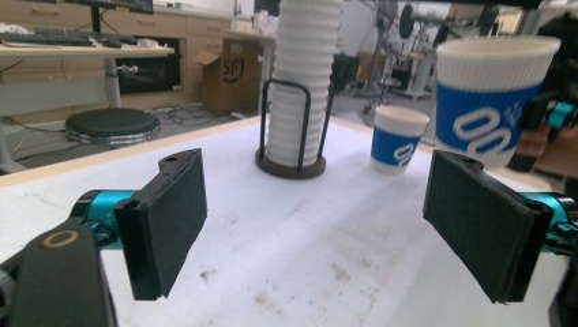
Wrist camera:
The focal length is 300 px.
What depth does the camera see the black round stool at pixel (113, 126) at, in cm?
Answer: 107.4 centimeters
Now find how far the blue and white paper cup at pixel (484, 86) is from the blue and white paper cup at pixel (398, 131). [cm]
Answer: 22.2 centimeters
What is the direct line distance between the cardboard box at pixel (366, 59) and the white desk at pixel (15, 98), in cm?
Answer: 428.8 centimeters
